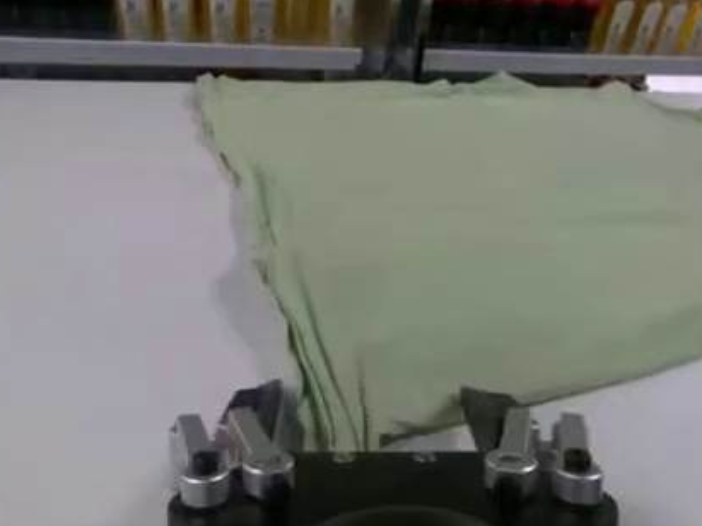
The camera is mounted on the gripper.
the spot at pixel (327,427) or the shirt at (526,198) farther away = The shirt at (526,198).
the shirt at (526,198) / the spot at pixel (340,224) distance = 5.9 in.
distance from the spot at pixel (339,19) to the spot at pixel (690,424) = 38.1 in.
